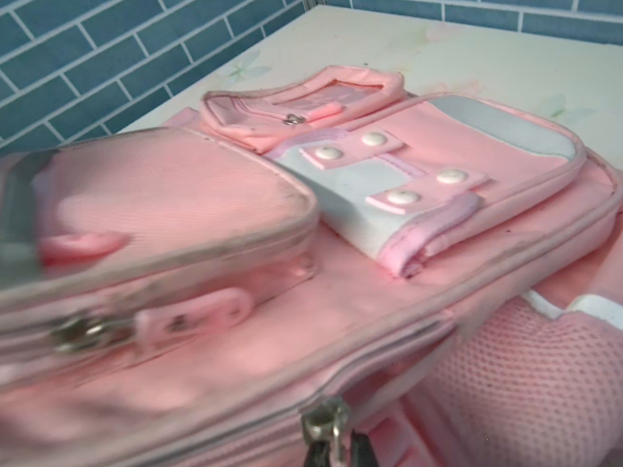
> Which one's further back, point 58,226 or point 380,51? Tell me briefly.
Point 380,51 is further away.
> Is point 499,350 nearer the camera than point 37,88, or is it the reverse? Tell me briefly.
Point 499,350 is closest.
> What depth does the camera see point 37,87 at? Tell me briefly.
It's roughly 22.6 inches from the lens.
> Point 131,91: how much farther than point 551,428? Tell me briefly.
I'd say 21.4 inches.
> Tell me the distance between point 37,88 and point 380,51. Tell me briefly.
Around 20.4 inches.
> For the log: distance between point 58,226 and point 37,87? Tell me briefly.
About 22.2 inches apart.
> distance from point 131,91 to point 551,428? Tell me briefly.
~28.6 inches
